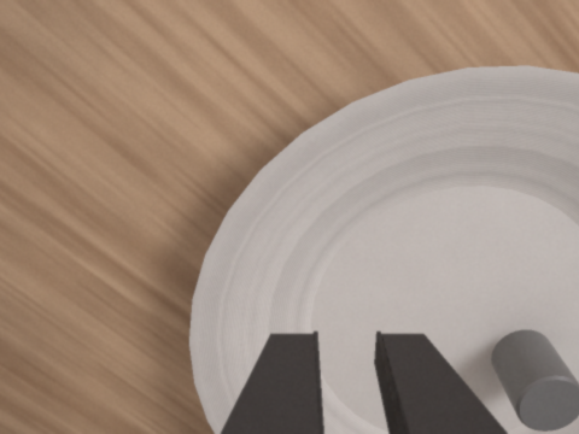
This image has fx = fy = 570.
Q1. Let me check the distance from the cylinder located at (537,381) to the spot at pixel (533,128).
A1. 4 inches.

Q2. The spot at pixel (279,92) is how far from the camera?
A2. 8 inches.

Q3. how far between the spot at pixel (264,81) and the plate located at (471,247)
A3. 4 inches.

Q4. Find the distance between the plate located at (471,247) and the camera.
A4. 8 inches.

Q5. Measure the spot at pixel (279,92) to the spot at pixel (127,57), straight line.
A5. 2 inches.

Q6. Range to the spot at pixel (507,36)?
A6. 8 inches.

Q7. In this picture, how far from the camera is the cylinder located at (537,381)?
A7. 8 inches.

